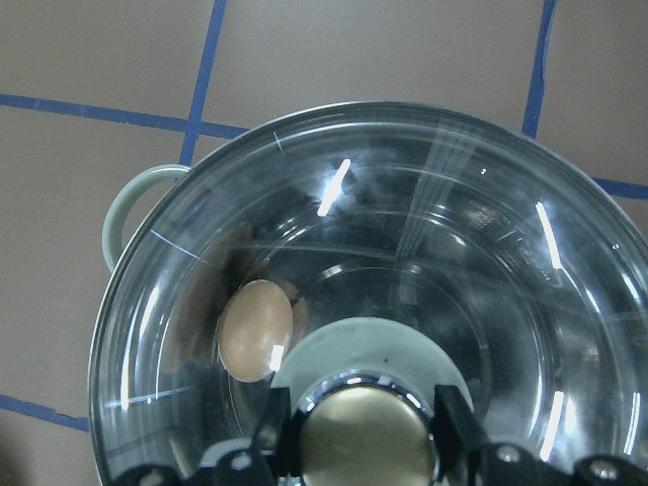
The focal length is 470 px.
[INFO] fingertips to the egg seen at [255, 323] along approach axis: 4.1 inches
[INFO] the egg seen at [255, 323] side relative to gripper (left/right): left
